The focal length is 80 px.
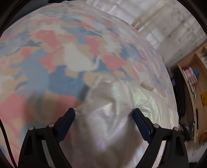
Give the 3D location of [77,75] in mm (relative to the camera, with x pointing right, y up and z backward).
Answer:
(-60, 30, -183)

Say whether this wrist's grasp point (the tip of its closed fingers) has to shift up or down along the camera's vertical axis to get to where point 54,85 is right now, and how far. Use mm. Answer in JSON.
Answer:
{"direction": "up", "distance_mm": 39}

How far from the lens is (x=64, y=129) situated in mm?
74

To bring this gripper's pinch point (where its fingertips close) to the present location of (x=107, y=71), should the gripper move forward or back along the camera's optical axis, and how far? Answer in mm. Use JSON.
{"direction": "forward", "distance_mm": 108}

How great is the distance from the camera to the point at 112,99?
12.3 centimetres

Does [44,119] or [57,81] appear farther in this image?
[57,81]

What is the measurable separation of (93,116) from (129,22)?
1.214 metres

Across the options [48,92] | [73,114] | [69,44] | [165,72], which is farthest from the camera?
[165,72]

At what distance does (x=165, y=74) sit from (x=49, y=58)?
0.940m

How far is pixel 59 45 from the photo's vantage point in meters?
0.188

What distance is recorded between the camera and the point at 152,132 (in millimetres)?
63

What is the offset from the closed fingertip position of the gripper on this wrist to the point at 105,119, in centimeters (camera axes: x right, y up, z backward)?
(0.4, -1.3, 1.4)

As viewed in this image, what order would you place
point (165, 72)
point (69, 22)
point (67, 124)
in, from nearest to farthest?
1. point (67, 124)
2. point (69, 22)
3. point (165, 72)

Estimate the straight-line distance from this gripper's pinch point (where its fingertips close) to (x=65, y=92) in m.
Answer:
0.083

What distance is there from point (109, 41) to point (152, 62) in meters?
0.421

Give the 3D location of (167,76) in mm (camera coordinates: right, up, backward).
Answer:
(731, 126, -674)

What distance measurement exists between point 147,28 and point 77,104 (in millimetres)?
1271

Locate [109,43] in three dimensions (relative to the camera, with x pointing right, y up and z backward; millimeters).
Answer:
(28, 193, -304)

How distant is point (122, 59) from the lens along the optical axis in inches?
11.83

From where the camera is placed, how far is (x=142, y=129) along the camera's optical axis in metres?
0.081

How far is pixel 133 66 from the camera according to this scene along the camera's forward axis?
323 millimetres

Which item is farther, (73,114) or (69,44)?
(69,44)

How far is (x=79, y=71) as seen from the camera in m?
0.189

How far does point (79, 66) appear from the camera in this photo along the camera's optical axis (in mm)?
197

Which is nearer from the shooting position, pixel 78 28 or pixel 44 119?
pixel 44 119

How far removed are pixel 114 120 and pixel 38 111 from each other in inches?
5.43

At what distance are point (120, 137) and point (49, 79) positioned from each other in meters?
0.177
